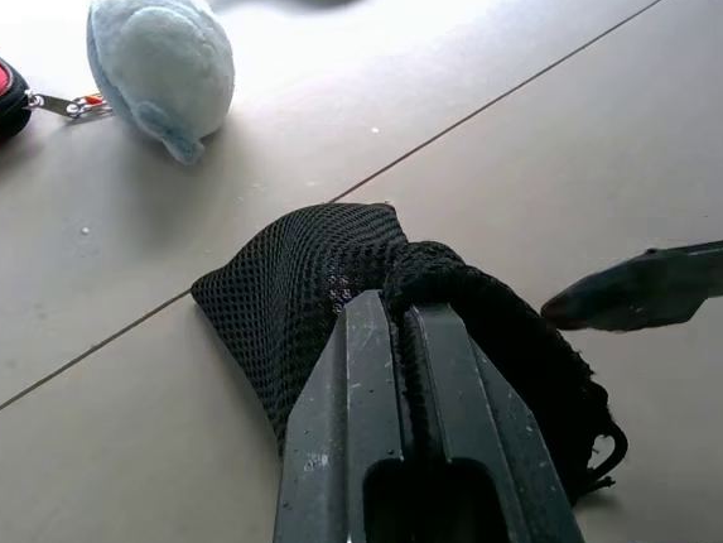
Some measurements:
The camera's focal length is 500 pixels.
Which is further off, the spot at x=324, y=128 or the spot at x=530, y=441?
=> I'd go with the spot at x=324, y=128.
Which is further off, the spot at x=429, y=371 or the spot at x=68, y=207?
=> I'd go with the spot at x=68, y=207.
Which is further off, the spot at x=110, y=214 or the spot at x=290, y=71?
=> I'd go with the spot at x=290, y=71.
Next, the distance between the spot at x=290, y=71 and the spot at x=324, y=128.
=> approx 6.2 centimeters
